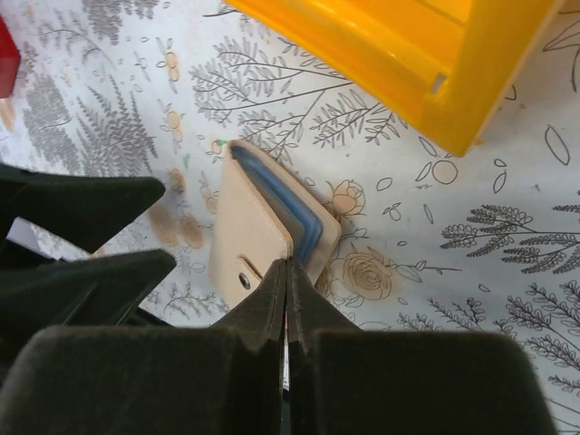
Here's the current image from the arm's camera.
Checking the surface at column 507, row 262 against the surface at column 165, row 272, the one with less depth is the surface at column 507, row 262.
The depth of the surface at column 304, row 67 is 16 cm.
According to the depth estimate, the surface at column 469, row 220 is 13 cm from the camera.
